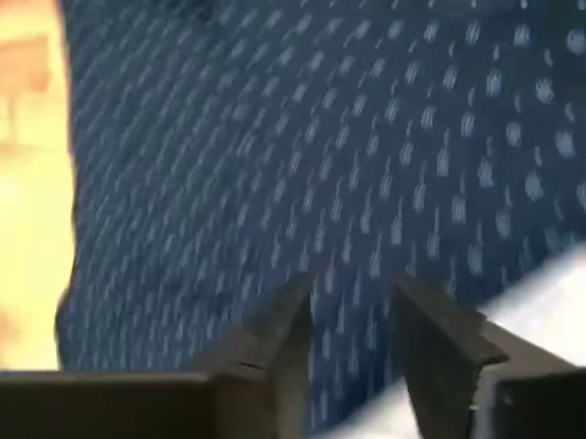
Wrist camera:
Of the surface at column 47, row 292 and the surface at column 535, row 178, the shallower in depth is the surface at column 535, row 178.
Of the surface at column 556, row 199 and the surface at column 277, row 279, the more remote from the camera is the surface at column 277, row 279.
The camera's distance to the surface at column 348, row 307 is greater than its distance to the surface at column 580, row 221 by 5cm.
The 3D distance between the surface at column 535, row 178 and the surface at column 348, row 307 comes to 9cm.
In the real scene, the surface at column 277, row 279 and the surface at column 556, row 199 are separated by 13cm, point to point.
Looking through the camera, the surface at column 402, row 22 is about 16cm away.
